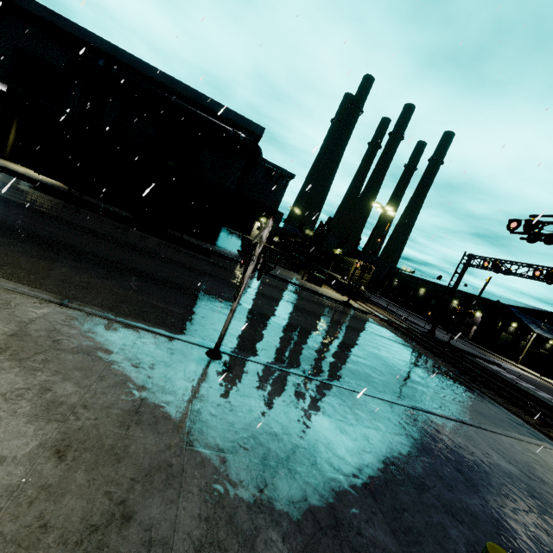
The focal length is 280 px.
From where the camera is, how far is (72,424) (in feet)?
9.30

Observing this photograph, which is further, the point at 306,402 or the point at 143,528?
the point at 306,402

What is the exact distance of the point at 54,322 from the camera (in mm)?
4328

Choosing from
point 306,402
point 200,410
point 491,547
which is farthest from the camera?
point 306,402

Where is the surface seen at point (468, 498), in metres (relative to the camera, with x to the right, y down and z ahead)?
(3.09, 3.57, 4.44)

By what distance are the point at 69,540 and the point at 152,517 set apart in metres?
0.58

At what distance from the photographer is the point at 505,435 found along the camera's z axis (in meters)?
8.09

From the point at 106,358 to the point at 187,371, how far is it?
3.91 ft

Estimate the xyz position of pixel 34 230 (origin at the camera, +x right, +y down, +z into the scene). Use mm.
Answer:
(-7847, -1502, 8984)

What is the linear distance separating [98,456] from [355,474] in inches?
128

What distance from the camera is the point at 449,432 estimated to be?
21.9ft

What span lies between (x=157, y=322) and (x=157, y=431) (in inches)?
140

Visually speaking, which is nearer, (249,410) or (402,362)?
(249,410)

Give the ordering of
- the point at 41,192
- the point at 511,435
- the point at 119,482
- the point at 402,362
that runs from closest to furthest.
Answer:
1. the point at 119,482
2. the point at 511,435
3. the point at 402,362
4. the point at 41,192

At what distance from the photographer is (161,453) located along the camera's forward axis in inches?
116

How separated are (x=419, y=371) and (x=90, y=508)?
13.1m

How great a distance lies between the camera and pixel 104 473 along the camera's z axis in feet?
8.25

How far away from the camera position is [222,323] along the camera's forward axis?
8.02 metres

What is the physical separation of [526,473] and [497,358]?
43.5 m

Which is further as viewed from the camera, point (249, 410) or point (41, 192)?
point (41, 192)

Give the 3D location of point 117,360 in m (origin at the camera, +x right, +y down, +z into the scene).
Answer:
(-2.35, 1.25, 4.09)

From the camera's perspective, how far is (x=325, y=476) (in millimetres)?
3609

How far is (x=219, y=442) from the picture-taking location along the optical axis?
11.2 ft
